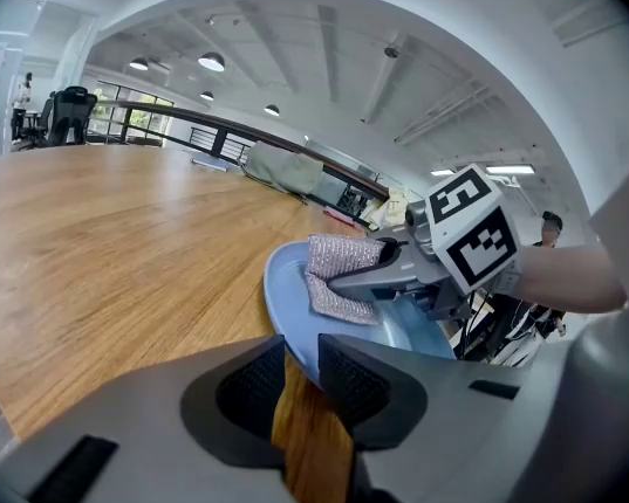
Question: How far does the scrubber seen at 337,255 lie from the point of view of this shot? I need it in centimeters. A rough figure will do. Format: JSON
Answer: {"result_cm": 20}

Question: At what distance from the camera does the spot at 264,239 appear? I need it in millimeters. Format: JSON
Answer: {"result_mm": 283}

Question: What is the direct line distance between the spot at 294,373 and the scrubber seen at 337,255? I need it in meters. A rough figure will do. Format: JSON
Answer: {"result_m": 0.13}

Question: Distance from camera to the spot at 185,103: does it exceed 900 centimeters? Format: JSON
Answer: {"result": false}

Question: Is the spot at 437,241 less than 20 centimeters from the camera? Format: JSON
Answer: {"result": true}

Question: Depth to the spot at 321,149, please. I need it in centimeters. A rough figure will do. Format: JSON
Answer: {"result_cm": 527}

